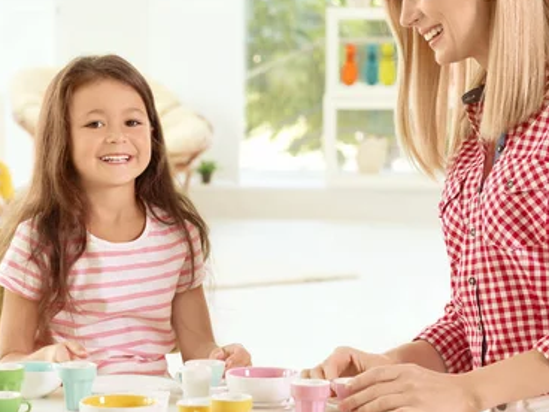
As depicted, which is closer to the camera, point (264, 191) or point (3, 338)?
point (3, 338)

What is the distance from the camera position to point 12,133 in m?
8.08

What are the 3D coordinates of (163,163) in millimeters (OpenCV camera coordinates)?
(-177, -68, 2355)

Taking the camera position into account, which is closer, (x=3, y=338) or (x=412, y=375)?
(x=412, y=375)

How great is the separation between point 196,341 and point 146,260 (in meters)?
0.15

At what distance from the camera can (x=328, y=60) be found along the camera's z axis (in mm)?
8407

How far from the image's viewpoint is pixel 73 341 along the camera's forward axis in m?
2.23

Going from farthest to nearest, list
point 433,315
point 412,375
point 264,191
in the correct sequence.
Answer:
point 264,191 > point 433,315 > point 412,375

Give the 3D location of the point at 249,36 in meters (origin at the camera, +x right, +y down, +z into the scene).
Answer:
(-0.15, -1.05, 9.12)

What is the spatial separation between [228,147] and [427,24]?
6.96m

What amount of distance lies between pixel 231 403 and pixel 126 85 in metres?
0.95

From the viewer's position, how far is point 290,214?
28.4ft

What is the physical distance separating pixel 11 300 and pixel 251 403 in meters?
0.79

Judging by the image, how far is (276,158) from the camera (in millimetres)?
9148

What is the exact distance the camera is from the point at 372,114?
29.3ft

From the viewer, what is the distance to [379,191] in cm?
858

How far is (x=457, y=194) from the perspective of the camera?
1.95 meters

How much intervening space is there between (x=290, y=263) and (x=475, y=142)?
4.39m

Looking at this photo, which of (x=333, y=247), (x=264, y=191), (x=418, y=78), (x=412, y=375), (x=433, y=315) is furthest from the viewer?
(x=264, y=191)

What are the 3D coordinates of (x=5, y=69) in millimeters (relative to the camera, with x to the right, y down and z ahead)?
(-1502, -761, 8197)

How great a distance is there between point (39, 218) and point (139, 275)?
0.17 m

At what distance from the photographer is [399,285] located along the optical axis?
5.82 meters

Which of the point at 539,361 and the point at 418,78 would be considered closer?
the point at 539,361
